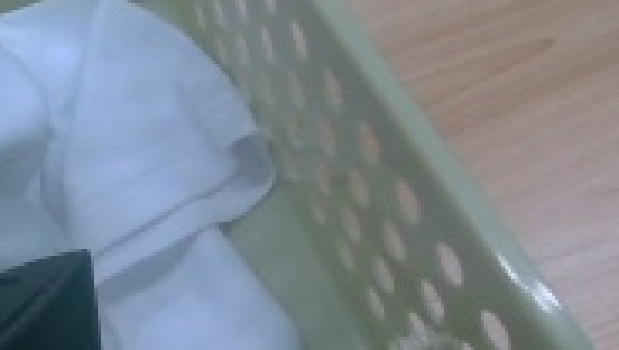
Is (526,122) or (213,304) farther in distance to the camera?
(526,122)

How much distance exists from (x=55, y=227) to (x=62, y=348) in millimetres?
72

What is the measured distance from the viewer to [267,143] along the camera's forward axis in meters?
0.21

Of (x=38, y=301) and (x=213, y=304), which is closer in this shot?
(x=38, y=301)

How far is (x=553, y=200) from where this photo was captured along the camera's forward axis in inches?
8.63

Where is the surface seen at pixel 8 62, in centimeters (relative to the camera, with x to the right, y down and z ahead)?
(-6.1, -2.2, 15.6)

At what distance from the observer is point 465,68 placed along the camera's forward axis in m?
0.25

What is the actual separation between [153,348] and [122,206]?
0.04 m

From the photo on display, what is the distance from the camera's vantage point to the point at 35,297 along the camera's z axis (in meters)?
0.08

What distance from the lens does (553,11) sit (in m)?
0.26

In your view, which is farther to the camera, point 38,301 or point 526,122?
point 526,122

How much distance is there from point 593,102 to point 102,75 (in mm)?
155

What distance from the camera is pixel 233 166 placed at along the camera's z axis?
0.692 ft

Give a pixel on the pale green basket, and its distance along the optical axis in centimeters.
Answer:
(445, 324), 14.1 centimeters

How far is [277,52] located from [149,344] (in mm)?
77

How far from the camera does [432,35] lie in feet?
0.83

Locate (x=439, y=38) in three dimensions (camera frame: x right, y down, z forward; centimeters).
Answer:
(4.5, -4.7, 25.4)

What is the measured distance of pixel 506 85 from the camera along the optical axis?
24.3cm
